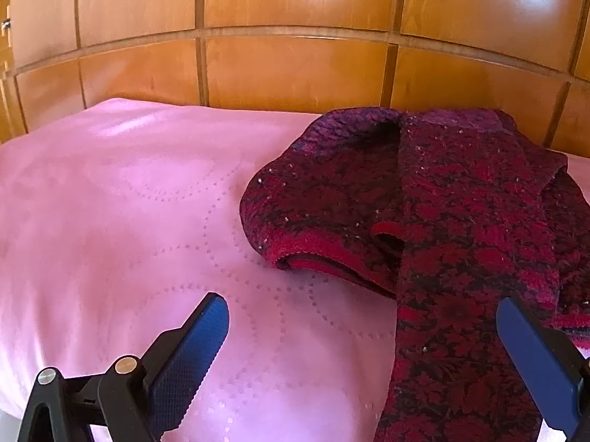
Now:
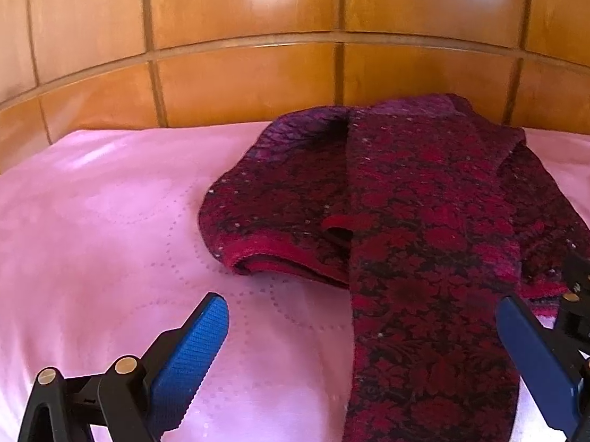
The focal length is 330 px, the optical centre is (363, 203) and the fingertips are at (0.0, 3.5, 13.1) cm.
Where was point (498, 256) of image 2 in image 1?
[541, 283]
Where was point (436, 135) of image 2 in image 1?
[486, 152]
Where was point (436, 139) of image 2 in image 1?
[486, 157]
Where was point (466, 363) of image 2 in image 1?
[501, 385]
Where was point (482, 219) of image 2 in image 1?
[528, 244]
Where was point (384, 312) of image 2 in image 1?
[430, 327]
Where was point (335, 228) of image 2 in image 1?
[384, 234]
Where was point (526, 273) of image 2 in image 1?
[562, 302]
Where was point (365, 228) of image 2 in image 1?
[418, 240]
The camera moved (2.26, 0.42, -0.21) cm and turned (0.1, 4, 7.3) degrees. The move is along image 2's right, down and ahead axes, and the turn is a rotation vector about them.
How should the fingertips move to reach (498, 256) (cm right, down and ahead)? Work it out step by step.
Match in image 1: (541, 283)
Lens distortion: too large to triangulate
Estimated depth ≈ 21.0 cm
Right of the camera ≈ 9.3 cm
Down from the camera ≈ 3.7 cm
From the fingertips = (right, down, depth) − fingertips = (9.3, 3.7, 21.0) − (0.0, 3.5, 13.1) = (9.3, 0.2, 7.9) cm
Is that point where the fingertips would close? no
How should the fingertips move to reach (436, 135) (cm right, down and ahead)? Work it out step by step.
Match in image 1: (486, 152)
Lens distortion: too large to triangulate
Estimated depth ≈ 33.9 cm
Right of the camera ≈ 7.8 cm
Down from the camera ≈ -7.2 cm
From the fingertips = (right, down, depth) − fingertips = (7.8, -7.2, 33.9) − (0.0, 3.5, 13.1) = (7.8, -10.7, 20.8) cm
Is that point where the fingertips would close? no
